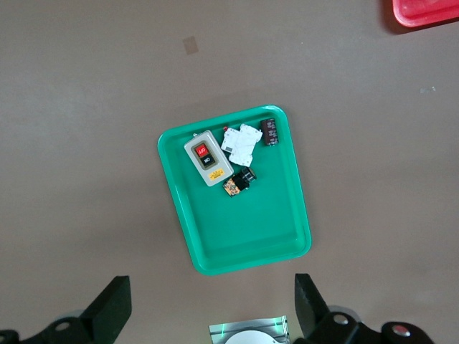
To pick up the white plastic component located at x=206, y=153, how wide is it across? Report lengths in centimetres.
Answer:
5.8 cm
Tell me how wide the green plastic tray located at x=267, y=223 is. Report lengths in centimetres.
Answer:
26.2 cm
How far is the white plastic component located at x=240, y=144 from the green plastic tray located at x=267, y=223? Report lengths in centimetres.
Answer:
19.2 cm
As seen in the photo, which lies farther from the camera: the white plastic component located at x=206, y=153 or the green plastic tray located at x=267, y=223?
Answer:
the green plastic tray
